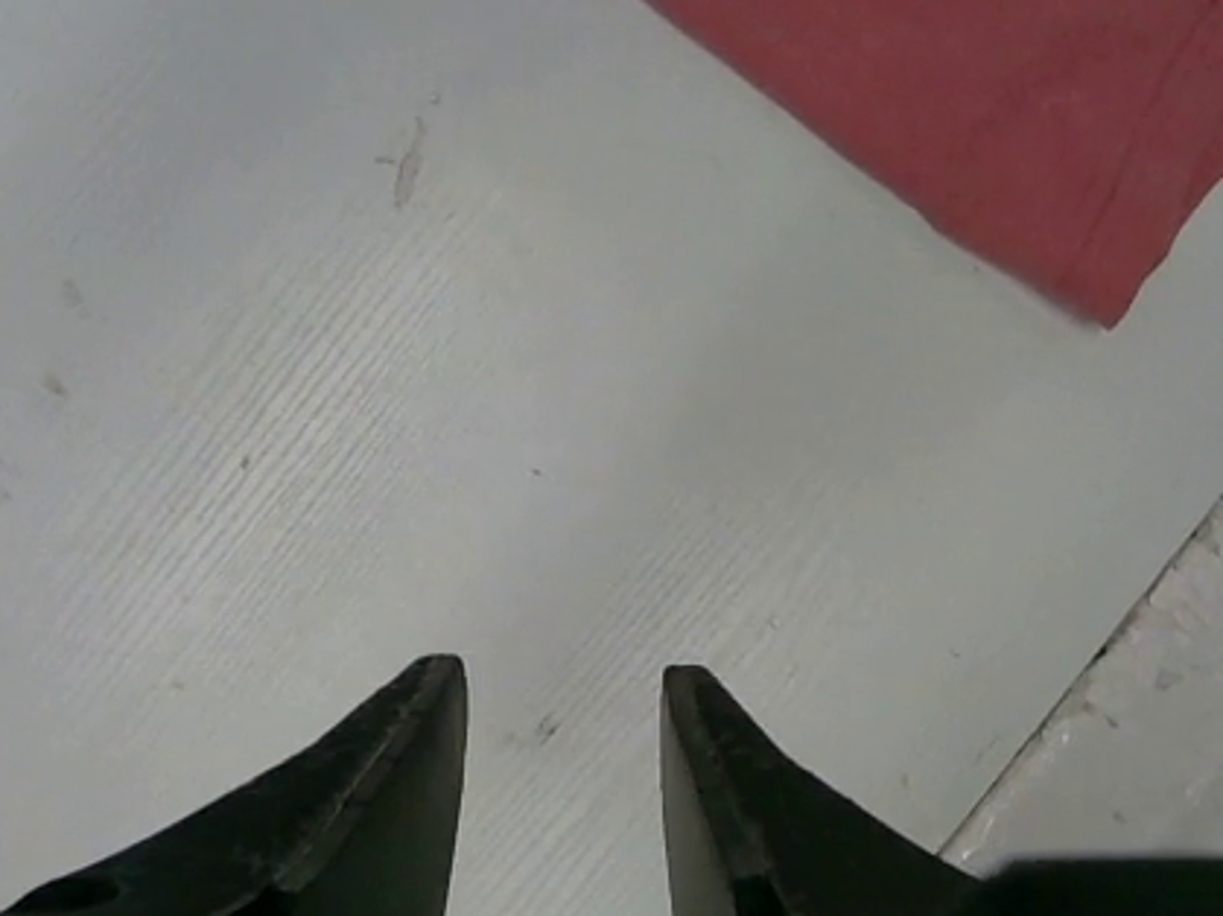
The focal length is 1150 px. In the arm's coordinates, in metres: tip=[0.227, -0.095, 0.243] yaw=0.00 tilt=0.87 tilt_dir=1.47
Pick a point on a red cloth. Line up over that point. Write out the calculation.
Red cloth: at (1046, 33)
Going straight down, the gripper lands at: (506, 593)
Gap right in the picture ~ 0.178 m
Gap up in the picture ~ 0.188 m
Picture right, in the arm's axes = (cos(yaw), sin(yaw)) = (cos(0.00), sin(0.00)) = (1.000, 0.000)
Picture up, in the arm's axes = (-sin(yaw), cos(yaw)) = (0.000, 1.000)
Move = gap right * picture right + gap up * picture up = 0.178 * (1.000, 0.000) + 0.188 * (0.000, 1.000) = (0.178, 0.188) m
Goal = tip + move = (0.227, -0.095) + (0.178, 0.188) = (0.405, 0.093) m
Distance to move = sqrt(0.178**2 + 0.188**2) = 0.259 m
Lined up before the move (within 0.02 m)? 0.259 >= 0.02, so no
